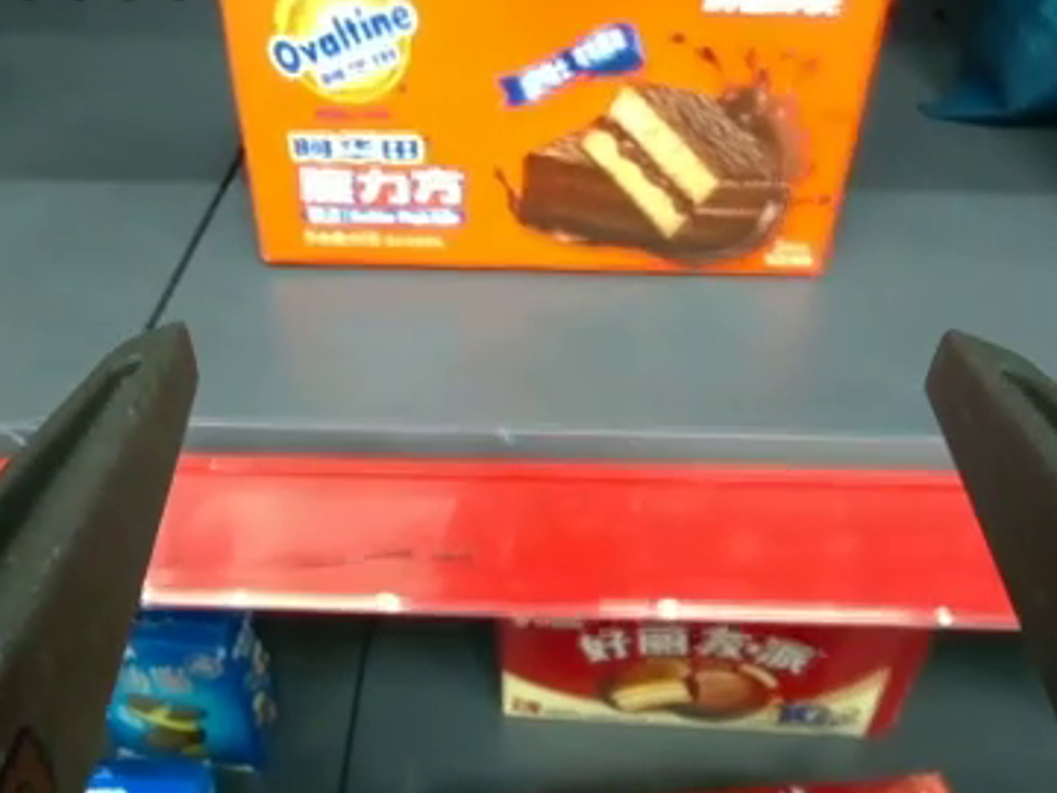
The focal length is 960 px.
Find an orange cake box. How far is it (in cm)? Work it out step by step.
Pixel: (553, 74)
Opposite edges: (233, 73), (867, 87)
Apparent size = sqrt((867 - 233)**2 + (87 - 73)**2) = 634 px
True size ~ 18.6 cm
Depth = focal length * true size / apparent size = 960 * 18.6 / 634 = 28.2 cm
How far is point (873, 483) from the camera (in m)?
0.242
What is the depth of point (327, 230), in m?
0.306
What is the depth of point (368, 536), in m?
0.249
